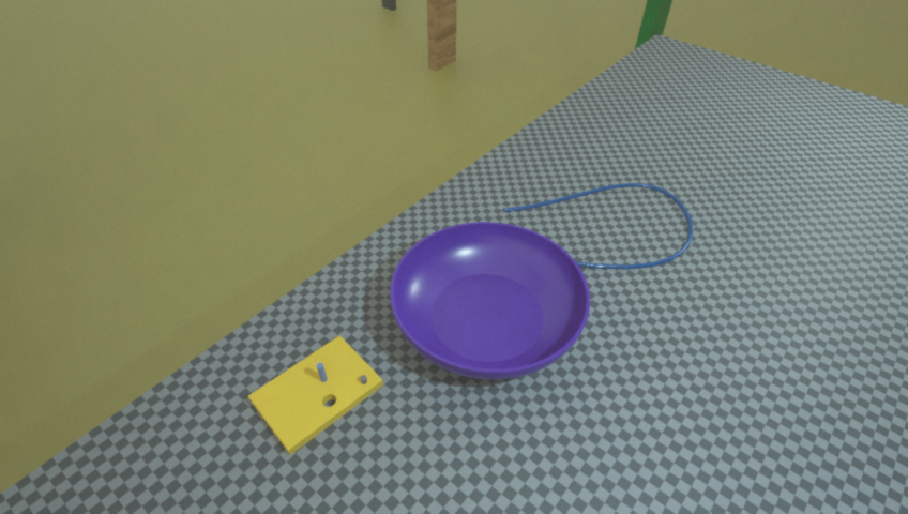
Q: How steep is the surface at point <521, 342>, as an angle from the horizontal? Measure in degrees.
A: 0
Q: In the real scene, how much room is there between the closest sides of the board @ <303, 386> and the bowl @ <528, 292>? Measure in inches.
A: 1.5
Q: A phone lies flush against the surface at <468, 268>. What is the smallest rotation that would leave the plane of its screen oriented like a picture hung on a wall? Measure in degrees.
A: 62
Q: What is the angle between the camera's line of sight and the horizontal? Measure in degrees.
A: 45
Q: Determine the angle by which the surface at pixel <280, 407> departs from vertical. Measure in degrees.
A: 90
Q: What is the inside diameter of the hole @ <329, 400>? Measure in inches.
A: 0.5
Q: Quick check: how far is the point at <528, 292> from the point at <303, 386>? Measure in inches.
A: 8.9
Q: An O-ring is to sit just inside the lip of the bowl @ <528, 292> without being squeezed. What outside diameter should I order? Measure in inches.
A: 6.7
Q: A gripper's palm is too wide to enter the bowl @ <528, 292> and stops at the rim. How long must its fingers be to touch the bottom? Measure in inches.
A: 1.5
